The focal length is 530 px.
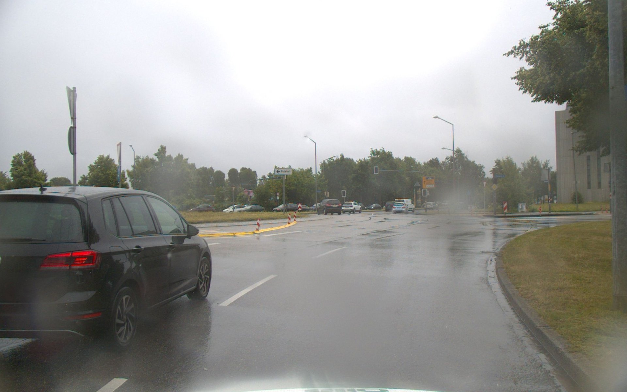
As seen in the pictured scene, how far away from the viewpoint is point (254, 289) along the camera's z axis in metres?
8.75

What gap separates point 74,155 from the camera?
11544mm

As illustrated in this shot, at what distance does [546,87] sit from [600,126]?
515 cm

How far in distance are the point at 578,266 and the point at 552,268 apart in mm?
932

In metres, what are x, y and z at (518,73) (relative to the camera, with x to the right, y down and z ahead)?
(5.38, -3.06, 14.22)

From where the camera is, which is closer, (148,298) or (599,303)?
(148,298)

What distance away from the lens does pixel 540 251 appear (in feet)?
43.6

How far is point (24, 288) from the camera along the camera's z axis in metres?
4.20

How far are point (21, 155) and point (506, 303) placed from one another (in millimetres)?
83781

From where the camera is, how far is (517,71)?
14.2 m

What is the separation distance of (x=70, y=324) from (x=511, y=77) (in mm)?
12420

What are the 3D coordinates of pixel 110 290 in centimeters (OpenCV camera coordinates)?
(-177, 79, 449)

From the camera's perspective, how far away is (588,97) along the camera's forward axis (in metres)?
13.6

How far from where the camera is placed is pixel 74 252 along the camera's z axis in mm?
4382

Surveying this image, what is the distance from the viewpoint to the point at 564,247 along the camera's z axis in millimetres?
14500

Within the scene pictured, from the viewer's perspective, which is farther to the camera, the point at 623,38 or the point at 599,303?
the point at 599,303

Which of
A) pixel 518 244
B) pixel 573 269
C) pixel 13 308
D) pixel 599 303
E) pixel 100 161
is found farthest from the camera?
pixel 100 161

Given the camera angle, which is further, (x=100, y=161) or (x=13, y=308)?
(x=100, y=161)

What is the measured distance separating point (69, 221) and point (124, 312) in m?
0.94

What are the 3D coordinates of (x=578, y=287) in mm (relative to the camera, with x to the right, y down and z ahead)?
(4098, 1423, 8301)

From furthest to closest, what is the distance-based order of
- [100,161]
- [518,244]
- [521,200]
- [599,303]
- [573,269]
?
[100,161] → [521,200] → [518,244] → [573,269] → [599,303]

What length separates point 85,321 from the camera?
4.36m

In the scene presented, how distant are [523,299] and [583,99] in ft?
27.2
